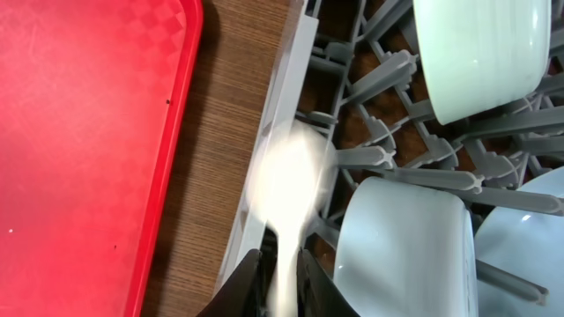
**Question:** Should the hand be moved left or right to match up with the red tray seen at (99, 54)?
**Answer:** left

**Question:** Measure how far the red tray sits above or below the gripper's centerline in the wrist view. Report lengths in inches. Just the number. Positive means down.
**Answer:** -2.1

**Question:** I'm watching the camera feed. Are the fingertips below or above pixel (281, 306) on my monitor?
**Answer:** above

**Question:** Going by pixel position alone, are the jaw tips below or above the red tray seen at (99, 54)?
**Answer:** below

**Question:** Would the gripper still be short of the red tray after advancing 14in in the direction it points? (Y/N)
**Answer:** N

